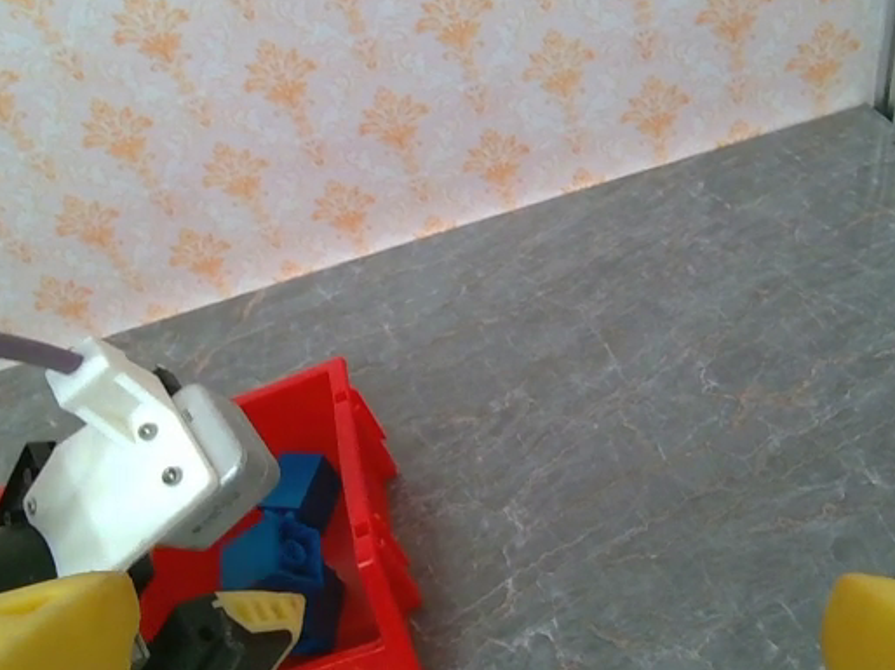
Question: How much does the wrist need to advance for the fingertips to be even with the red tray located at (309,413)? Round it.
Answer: Counting only the direction the gripper points, the red tray is ahead of the jaw tips by 28 cm.

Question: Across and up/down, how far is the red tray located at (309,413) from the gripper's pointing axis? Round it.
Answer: The in-plane displacement from the gripper axis to the red tray located at (309,413) amounts to 10 cm to the left and 14 cm down.

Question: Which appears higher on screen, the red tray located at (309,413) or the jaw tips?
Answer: The red tray located at (309,413) is higher in the image.

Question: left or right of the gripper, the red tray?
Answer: The lateral correction needed for the red tray is to the left.

